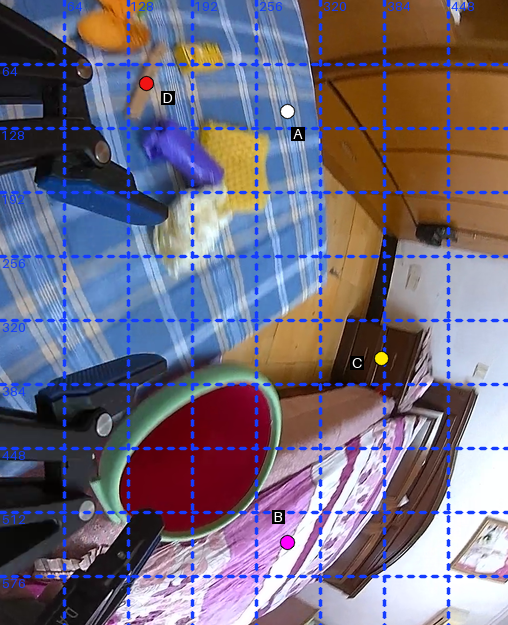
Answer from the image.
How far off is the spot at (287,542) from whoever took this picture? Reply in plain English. It's 87.0 centimeters away.
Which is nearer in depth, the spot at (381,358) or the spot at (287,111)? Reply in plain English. Going with the spot at (287,111).
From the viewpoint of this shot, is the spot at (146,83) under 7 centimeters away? No.
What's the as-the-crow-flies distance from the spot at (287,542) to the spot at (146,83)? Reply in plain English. 125.8 centimeters
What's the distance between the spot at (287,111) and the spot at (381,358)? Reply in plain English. That's roughly 167.1 centimeters.
